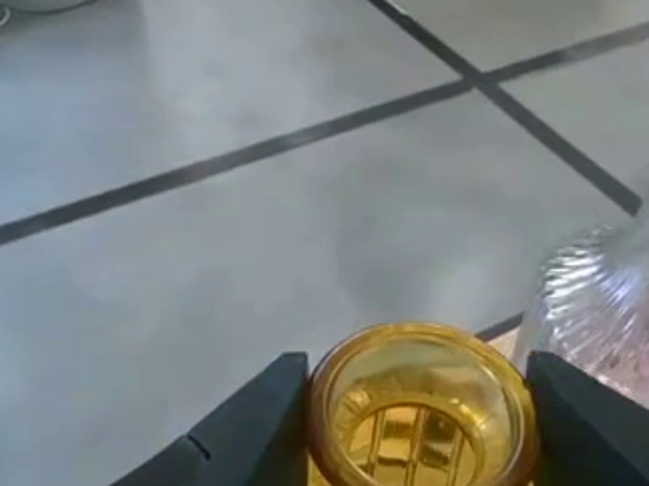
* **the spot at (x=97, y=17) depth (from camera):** 2.50 metres.
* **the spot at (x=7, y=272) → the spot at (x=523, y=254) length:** 1.23 metres.
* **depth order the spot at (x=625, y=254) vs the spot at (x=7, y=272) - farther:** The spot at (x=7, y=272).
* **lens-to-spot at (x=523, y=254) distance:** 1.54 metres.
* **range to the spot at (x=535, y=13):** 2.41 metres.
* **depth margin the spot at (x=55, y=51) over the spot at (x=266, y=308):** 0.87 metres.
